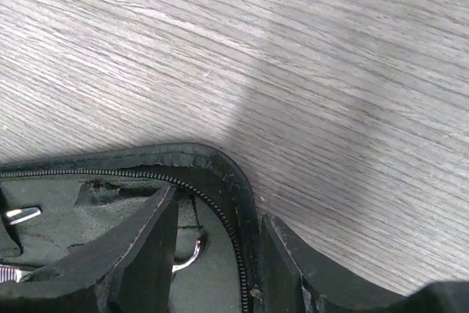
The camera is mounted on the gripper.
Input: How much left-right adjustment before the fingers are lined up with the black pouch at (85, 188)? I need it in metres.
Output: Left by 0.058 metres
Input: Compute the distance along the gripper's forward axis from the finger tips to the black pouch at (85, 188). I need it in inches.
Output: Approx. 1.0 inches
